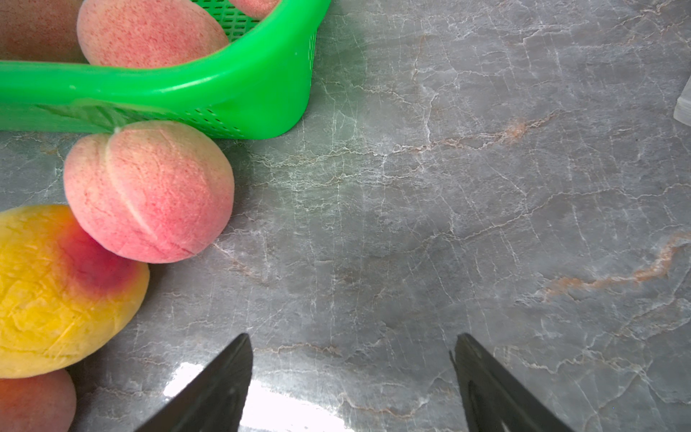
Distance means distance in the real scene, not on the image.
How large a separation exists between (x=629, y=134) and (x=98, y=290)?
337mm

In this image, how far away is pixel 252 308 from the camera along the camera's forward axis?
159 mm

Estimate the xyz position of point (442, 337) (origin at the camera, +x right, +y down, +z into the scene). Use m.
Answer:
(0.057, 0.072, 0.147)

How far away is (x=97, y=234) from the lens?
11.5cm

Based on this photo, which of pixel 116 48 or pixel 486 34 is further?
pixel 486 34

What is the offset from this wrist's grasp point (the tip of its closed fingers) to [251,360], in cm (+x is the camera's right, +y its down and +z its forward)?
(-4.1, 0.6, 0.4)

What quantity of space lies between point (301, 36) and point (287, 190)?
101 millimetres

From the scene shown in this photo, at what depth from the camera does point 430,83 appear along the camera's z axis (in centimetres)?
18.8

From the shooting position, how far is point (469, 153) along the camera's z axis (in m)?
0.173

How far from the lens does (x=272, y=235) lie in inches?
6.66

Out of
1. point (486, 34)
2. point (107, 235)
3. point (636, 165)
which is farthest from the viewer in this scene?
point (486, 34)

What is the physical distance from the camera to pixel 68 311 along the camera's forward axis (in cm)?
11.3

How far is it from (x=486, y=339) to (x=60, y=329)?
0.721ft

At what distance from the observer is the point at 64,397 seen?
0.136 meters

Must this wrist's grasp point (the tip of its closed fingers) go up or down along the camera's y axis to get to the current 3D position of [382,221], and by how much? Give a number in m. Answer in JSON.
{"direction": "up", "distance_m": 0.044}

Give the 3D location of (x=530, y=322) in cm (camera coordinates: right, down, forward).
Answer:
(10.9, 6.2, 14.6)

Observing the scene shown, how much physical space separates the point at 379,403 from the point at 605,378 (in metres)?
0.128

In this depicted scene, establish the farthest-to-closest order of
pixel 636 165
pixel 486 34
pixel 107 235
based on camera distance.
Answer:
pixel 486 34 > pixel 636 165 > pixel 107 235

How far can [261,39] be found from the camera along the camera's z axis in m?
0.086

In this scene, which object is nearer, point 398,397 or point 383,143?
point 398,397

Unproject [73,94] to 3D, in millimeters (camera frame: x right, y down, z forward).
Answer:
(-109, -42, 95)

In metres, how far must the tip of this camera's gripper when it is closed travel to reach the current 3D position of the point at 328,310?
0.062

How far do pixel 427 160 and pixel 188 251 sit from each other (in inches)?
6.29

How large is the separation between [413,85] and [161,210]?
0.596ft

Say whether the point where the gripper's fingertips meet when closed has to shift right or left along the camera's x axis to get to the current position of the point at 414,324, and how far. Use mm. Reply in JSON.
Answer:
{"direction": "right", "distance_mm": 39}

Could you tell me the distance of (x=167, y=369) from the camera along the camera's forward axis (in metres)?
0.154

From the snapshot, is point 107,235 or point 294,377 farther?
point 294,377
